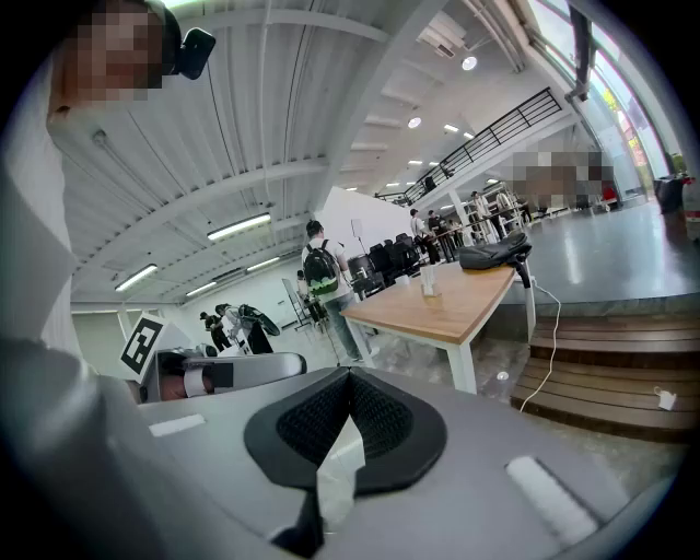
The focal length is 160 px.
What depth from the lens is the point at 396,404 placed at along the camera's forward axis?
62mm

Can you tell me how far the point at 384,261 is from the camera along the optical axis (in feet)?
12.908

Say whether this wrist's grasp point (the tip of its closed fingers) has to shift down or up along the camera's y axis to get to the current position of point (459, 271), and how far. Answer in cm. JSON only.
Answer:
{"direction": "up", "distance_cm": 12.7}

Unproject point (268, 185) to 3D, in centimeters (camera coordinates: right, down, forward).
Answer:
(-133.4, -162.1, 233.1)

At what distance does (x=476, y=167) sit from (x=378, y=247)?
429.2 cm

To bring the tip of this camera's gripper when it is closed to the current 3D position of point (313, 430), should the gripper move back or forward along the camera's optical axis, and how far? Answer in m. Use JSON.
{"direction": "back", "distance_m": 0.040}

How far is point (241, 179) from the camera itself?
1810mm

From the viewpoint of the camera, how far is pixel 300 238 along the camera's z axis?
193.11 inches

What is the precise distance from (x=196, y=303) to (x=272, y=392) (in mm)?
6104

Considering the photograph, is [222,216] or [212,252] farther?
[212,252]

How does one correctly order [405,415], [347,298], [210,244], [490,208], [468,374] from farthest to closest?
1. [490,208]
2. [210,244]
3. [347,298]
4. [468,374]
5. [405,415]

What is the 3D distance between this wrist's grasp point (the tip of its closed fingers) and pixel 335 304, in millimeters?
1651

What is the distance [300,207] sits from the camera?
3.508 meters

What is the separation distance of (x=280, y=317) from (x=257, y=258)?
1911mm

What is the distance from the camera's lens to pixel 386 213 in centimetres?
447.1

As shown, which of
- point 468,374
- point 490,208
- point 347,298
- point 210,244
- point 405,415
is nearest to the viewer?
point 405,415

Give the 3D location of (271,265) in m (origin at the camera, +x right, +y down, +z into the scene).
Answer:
(-2.357, -0.563, 4.726)

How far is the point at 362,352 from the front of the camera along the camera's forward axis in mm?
1238

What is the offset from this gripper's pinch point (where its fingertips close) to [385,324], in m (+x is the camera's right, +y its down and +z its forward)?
(0.157, 0.116, 0.566)

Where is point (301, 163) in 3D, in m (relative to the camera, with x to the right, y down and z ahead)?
(-0.718, -1.790, 2.094)

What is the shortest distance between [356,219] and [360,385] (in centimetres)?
366.6

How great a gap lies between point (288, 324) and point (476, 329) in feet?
16.097

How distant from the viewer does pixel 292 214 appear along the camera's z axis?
3.704 meters

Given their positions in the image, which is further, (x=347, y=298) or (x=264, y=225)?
(x=264, y=225)

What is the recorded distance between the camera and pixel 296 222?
3867 millimetres

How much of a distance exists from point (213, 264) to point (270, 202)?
3258 millimetres

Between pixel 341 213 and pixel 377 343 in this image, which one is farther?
pixel 341 213
